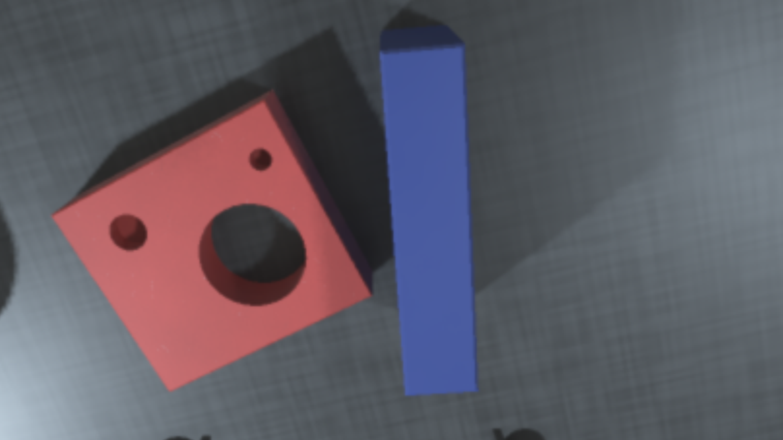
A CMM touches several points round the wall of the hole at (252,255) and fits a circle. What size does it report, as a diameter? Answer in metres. 0.03
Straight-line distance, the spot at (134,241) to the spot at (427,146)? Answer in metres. 0.11
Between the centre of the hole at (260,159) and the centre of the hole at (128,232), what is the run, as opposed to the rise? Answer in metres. 0.05
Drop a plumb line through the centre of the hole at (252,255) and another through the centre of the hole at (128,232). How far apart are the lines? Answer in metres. 0.04
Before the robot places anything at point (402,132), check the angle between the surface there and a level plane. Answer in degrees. 0
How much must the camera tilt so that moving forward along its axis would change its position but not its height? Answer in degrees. 73
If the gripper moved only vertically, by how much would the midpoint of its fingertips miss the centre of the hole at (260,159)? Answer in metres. 0.04
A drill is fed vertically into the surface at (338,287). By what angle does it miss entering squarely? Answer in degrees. 0
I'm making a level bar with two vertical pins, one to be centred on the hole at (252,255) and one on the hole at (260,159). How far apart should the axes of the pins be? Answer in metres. 0.03
